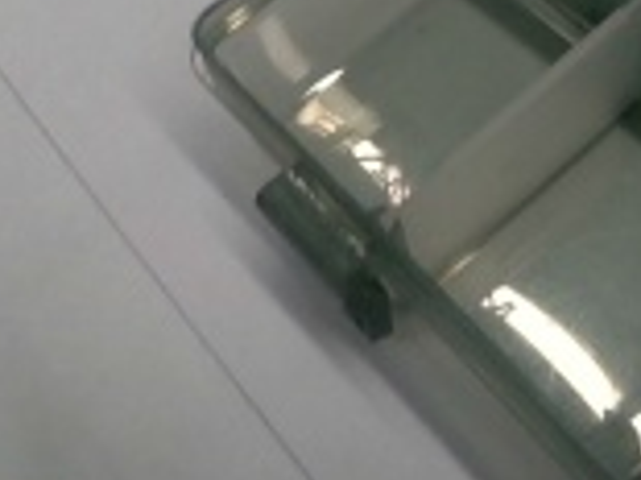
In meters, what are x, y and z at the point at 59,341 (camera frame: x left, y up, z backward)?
(0.052, -0.020, -0.179)

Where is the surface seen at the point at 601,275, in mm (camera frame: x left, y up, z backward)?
(-50, -6, -165)

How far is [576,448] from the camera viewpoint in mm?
124

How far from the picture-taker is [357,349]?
0.169 metres

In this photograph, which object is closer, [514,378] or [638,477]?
[514,378]

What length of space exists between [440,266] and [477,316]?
11mm

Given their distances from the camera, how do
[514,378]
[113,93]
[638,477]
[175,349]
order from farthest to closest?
[113,93] > [175,349] > [638,477] > [514,378]

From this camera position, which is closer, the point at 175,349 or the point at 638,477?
the point at 638,477

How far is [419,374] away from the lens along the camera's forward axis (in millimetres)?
165

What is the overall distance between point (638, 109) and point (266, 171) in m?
0.073

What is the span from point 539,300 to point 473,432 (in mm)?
26

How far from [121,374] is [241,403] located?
0.97 inches

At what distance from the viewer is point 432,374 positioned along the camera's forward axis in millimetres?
165

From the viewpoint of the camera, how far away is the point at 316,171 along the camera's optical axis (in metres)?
0.135

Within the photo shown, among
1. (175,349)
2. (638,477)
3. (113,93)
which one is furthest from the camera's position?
(113,93)

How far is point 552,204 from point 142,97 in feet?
0.293

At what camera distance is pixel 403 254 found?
0.129 m

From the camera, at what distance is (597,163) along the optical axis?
171 millimetres

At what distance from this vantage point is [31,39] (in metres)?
0.205

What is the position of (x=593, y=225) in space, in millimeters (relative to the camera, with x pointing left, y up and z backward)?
(-50, 3, -168)

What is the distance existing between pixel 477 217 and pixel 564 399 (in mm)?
34

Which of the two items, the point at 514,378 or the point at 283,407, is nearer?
the point at 514,378

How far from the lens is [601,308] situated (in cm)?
16.3
